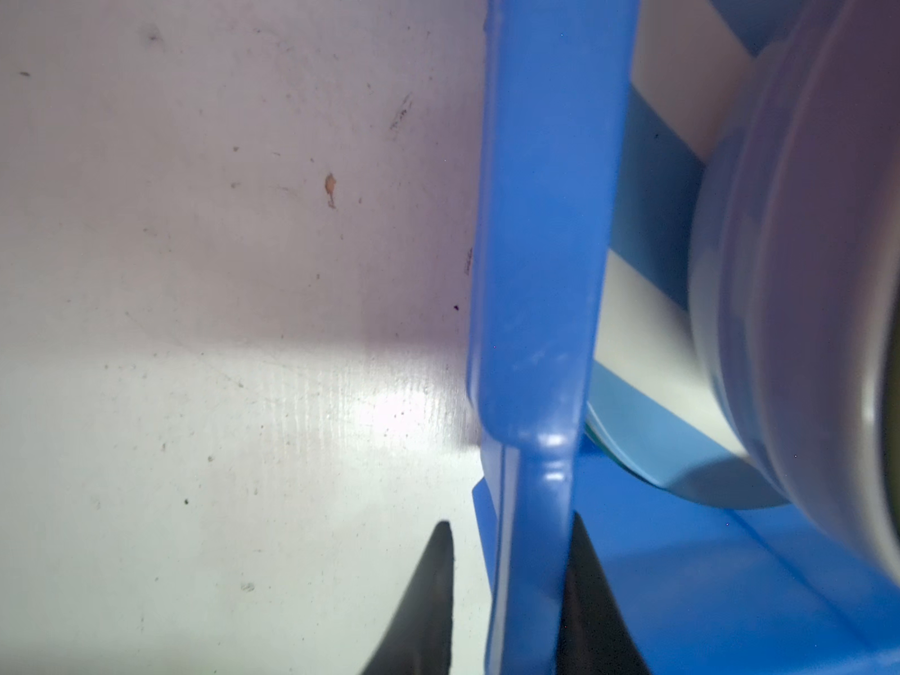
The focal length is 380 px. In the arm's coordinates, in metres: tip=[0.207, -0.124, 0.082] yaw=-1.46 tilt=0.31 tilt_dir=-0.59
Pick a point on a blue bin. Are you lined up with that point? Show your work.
Blue bin: at (798, 601)
Where the gripper would land: (477, 549)
Error right in the image ≈ 0.099 m
Error up in the image ≈ -0.030 m
Image right, in the arm's axes = (cos(yaw), sin(yaw)) = (cos(-1.46), sin(-1.46)) = (0.111, -0.994)
Image up, in the arm's axes = (-sin(yaw), cos(yaw)) = (0.994, 0.111)
Move = error right * image right + error up * image up = 0.099 * (0.111, -0.994) + (-0.030) * (0.994, 0.111) = (-0.019, -0.102) m
Target = tip + move = (0.207, -0.124) + (-0.019, -0.102) = (0.188, -0.226) m
Length of the move = sqrt((-0.019)^2 + (-0.102)^2) = 0.104 m
Lined up (within 0.02 m)? 0.104 >= 0.02, so no
